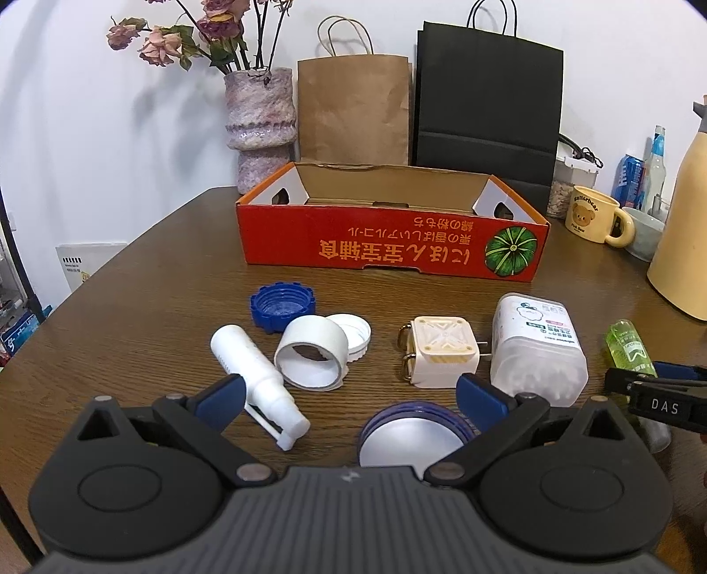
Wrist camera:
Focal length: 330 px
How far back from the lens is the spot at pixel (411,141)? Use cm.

55.0 cm

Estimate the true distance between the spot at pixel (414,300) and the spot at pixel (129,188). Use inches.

32.3 in

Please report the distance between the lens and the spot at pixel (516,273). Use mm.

328 mm

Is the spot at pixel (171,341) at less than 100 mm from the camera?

no

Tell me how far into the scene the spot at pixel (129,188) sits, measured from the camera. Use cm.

70.5 cm

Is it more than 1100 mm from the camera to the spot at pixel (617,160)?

no

